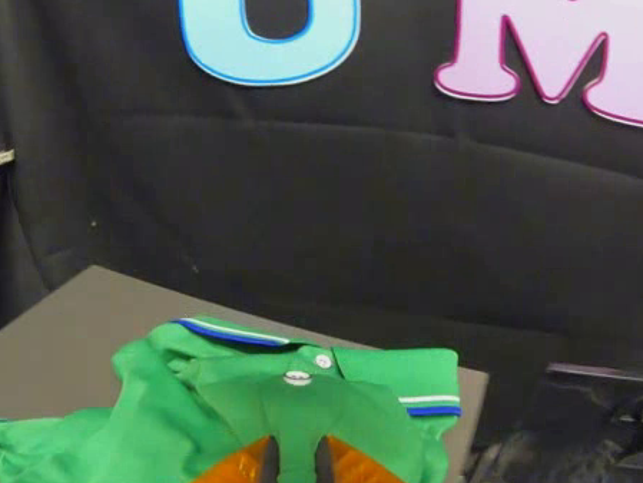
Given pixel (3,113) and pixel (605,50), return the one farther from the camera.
Pixel (3,113).
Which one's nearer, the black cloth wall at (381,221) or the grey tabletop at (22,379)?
The grey tabletop.
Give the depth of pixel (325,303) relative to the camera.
~35.7 inches.
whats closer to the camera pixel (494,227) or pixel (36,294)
Pixel (494,227).
